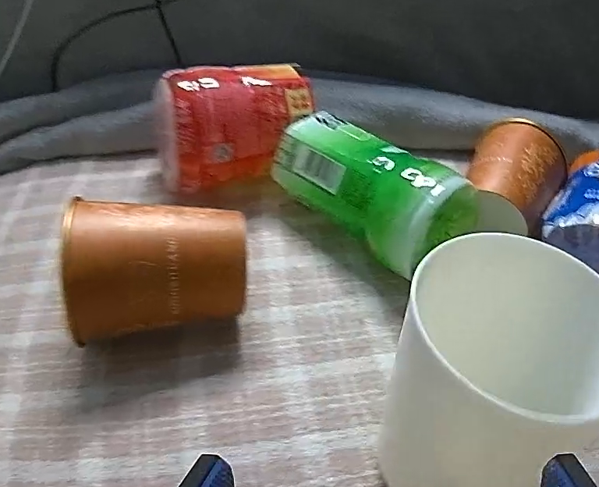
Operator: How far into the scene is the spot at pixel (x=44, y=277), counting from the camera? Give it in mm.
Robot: Estimated at 260 millimeters.
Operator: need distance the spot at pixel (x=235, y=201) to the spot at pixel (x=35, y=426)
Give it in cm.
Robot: I'd say 18.9 centimeters.
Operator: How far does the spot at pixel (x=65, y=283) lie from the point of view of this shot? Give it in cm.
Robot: Its depth is about 18.2 centimeters.
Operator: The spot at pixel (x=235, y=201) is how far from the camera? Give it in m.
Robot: 0.320 meters, roughly.
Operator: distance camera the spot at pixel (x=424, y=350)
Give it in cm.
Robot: The camera is 11.4 centimeters from the spot at pixel (x=424, y=350).
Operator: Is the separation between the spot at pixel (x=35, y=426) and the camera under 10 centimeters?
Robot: nope
